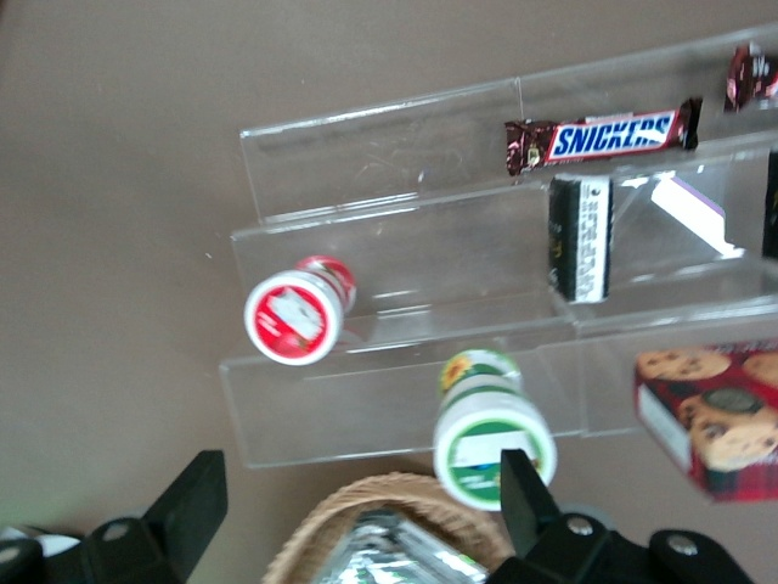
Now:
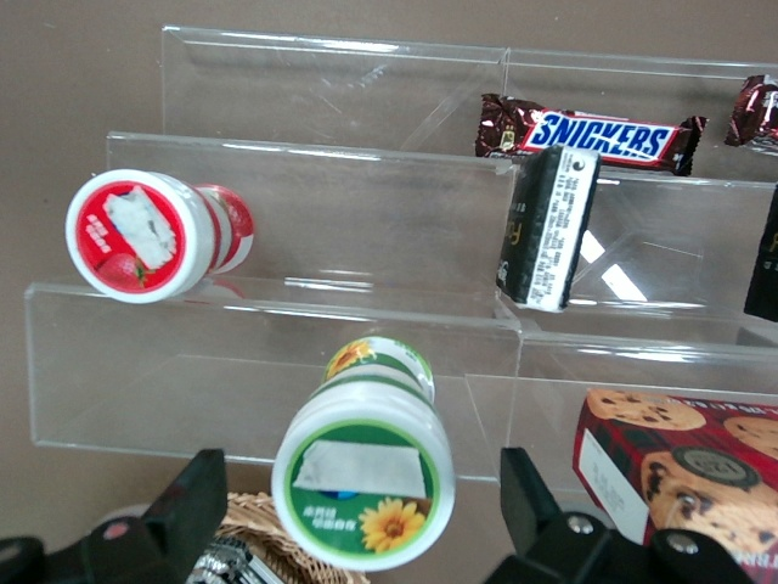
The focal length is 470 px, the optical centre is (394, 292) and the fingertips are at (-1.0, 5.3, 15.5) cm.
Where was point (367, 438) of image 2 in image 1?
[491, 430]
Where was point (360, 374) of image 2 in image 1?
[472, 387]
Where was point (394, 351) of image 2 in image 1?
[486, 358]
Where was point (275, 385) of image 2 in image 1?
[403, 397]
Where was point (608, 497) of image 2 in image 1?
[662, 432]
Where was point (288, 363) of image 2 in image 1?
[408, 379]
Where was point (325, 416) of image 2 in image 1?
[462, 423]
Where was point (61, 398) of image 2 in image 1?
[260, 434]
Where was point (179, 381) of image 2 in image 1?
[336, 407]
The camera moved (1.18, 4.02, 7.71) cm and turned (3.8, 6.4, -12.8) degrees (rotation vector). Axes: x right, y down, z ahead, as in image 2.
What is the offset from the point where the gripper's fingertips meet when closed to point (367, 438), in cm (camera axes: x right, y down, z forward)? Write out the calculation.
Match in image 1: (491, 430)
Lens distortion: small
Corrected for the turn = (491, 430) rotated by (-3.8, -6.4, 12.8) degrees = (403, 475)
Parallax in y = 475 − 438 = 37 px
Pixels from centre = 475 − 292 = 183 px
Depth = (focal length × move down − pixels from centre × move ahead) / parallax = (470 × 4.02 − 183 × 7.71) / 37 = (1889.4 − 1410.93) / 37 = 478.47 / 37 = 12.9 cm
Right of the camera = (x − centre x) × depth / focal length = (367 − 394) × 12.9 / 470 = -0.7 cm
Down from the camera = (y − centre y) × depth / focal length = (438 − 292) × 12.9 / 470 = 4.0 cm
Offset = (right, down, depth) − fingertips = (-0.7, 4.0, 12.9) − (-1.0, 5.3, 15.5) = (0.3, -1.3, -2.6) cm
Between the fingers? maybe
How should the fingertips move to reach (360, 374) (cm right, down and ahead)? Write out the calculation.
Match in image 1: (472, 387)
Lens distortion: small
Corrected for the turn = (472, 387) rotated by (-3.8, -6.4, 12.8) degrees = (394, 428)
Parallax in y = 428 − 374 = 54 px
Pixels from centre = 428 − 292 = 136 px
Depth = (focal length × move down − pixels from centre × move ahead) / parallax = (470 × 4.02 − 136 × 7.71) / 54 = (1889.4 − 1048.56) / 54 = 840.84 / 54 = 15.6 cm
Right of the camera = (x − centre x) × depth / focal length = (360 − 394) × 15.6 / 470 = -1.1 cm
Down from the camera = (y − centre y) × depth / focal length = (374 − 292) × 15.6 / 470 = 2.7 cm
Offset = (right, down, depth) − fingertips = (-1.1, 2.7, 15.6) − (-1.0, 5.3, 15.5) = (-0.1, -2.6, 0.1) cm
Between the fingers? no
